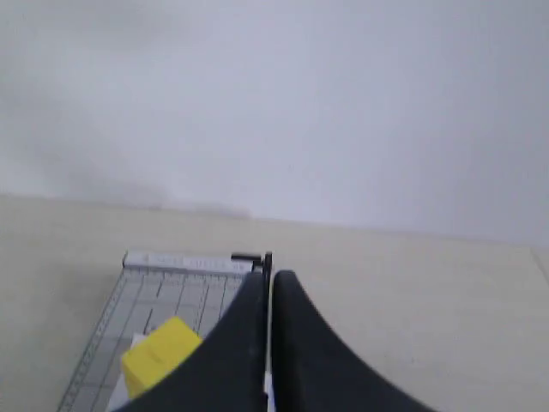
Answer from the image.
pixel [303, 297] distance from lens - 10 cm
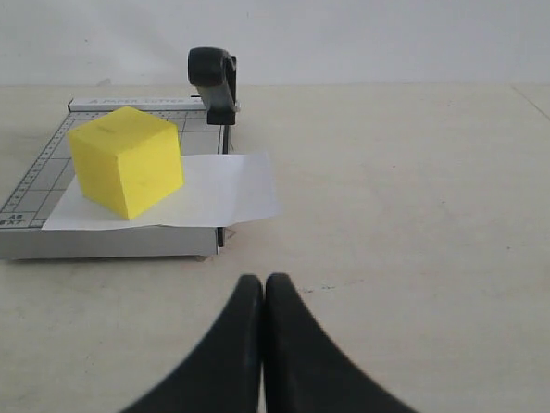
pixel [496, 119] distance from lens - 58 cm
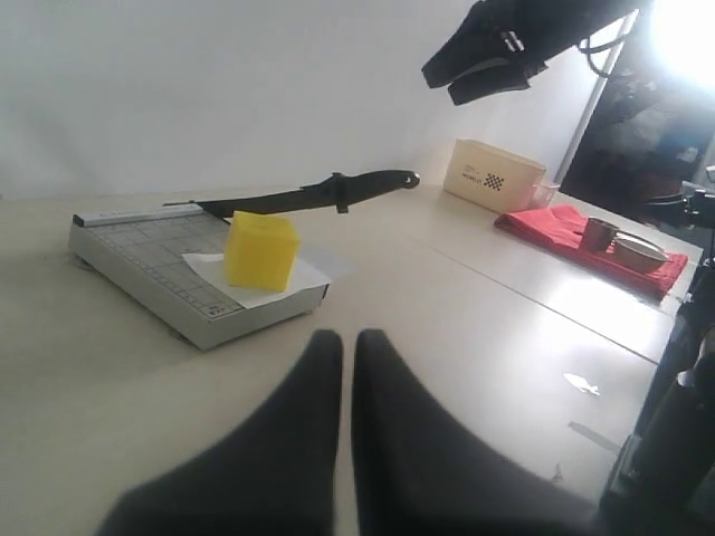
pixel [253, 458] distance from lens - 7 cm
